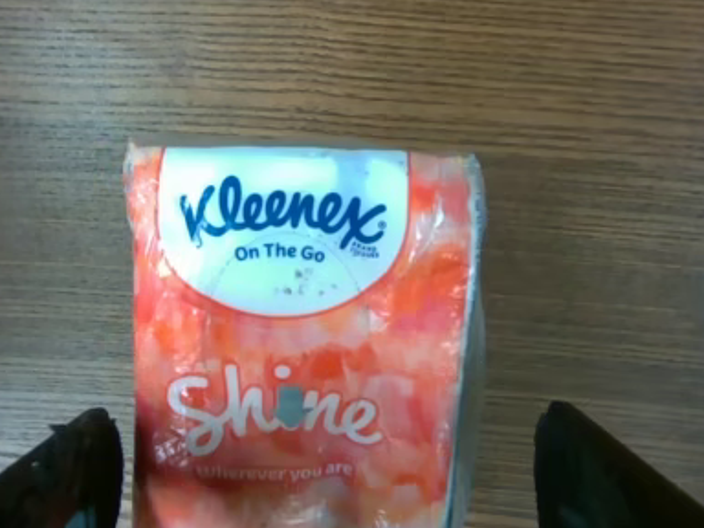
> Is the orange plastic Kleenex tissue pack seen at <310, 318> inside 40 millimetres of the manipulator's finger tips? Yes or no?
Yes
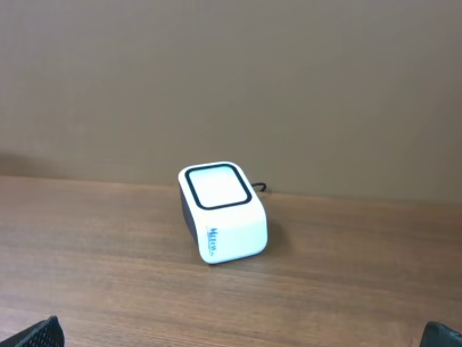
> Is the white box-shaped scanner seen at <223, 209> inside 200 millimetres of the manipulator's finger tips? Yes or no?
No
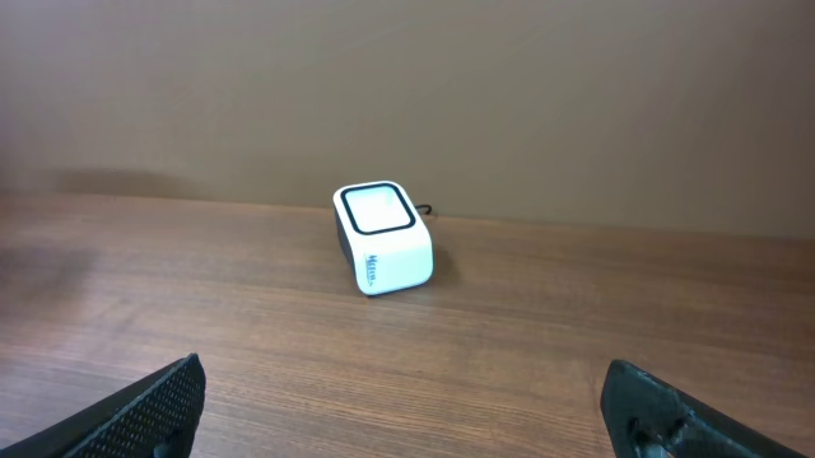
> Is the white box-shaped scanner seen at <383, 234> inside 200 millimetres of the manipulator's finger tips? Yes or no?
No
